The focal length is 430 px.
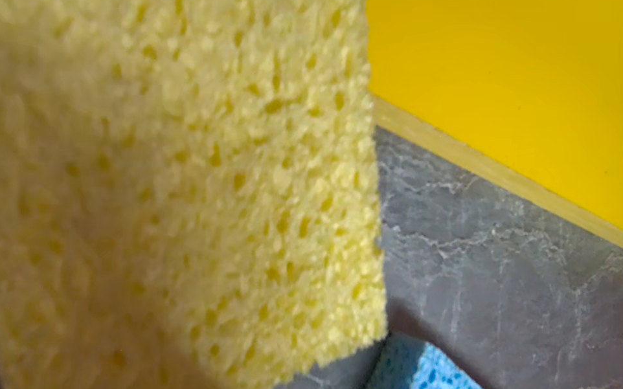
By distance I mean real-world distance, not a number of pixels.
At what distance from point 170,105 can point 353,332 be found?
0.06 m

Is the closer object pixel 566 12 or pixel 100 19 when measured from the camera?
pixel 100 19

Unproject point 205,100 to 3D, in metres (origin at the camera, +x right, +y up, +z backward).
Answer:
(-0.018, 0.015, -0.072)

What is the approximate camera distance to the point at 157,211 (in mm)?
69

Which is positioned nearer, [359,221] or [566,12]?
[359,221]

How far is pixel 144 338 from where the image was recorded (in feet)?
0.23

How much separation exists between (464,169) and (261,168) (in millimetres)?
95

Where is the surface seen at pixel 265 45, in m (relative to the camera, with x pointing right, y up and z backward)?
(-0.009, 0.025, -0.077)

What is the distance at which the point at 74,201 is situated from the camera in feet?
0.20

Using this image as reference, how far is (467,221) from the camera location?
0.16m

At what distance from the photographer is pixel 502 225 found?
6.65 inches

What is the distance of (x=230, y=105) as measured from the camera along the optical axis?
75 mm

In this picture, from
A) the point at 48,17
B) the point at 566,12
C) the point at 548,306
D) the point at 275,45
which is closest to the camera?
the point at 48,17

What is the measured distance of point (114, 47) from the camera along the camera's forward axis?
6.3 centimetres

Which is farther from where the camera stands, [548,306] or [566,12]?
[548,306]

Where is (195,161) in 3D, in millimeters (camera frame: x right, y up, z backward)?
(-20, 5, -72)

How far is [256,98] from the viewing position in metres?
0.08

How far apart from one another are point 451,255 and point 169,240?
0.11 m

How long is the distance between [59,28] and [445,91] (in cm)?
10.0

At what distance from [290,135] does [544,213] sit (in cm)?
13.8

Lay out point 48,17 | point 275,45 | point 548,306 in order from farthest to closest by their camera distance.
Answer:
point 548,306
point 275,45
point 48,17

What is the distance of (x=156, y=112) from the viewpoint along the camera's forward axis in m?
0.07

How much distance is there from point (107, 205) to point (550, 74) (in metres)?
0.15
